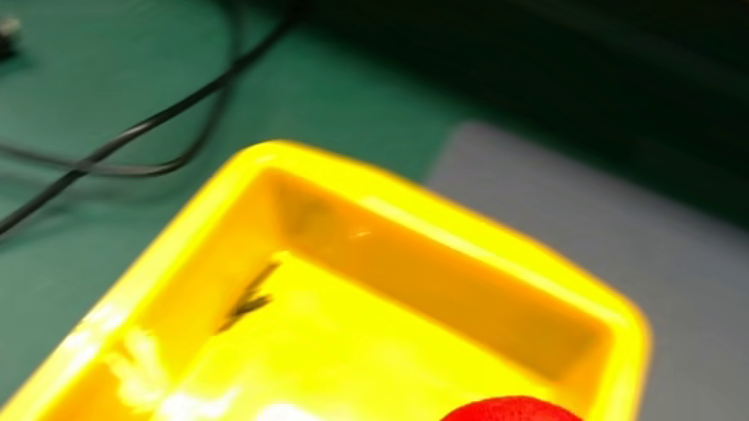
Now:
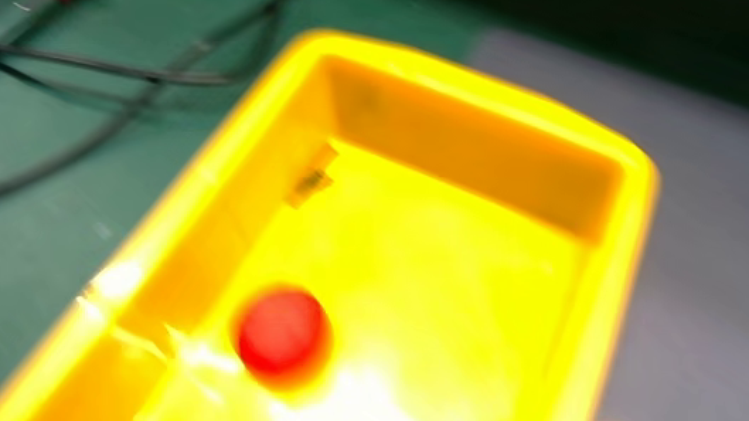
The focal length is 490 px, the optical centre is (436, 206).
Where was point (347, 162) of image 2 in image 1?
[290, 274]
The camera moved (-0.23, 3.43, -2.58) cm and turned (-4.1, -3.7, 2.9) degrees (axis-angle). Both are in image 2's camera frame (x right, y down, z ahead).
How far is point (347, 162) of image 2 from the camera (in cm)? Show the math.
Match in image 1: (290, 274)
Lens distortion: small
Corrected for the turn = (290, 274) rotated by (4.1, 3.7, -2.9) degrees = (327, 244)
Parallax in y = 244 − 162 = 82 px
Pixels from centre = 244 − 206 = 38 px
Depth = (focal length × move down − pixels from centre × move ahead) / parallax = (490 × 3.43 − 38 × (-2.58)) / 82 = (1680.7 − (-98.04)) / 82 = 1778.74 / 82 = 21.7 cm
